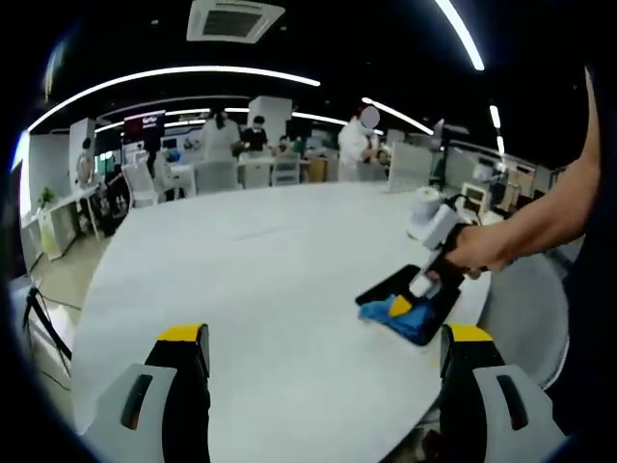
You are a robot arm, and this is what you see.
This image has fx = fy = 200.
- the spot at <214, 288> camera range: 0.37 metres
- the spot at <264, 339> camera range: 0.28 metres
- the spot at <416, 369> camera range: 0.23 metres
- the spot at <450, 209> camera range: 0.23 metres
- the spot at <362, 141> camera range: 1.72 metres
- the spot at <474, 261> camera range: 0.21 metres
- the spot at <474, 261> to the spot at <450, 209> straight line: 0.08 metres
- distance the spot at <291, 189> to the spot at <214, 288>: 0.92 metres
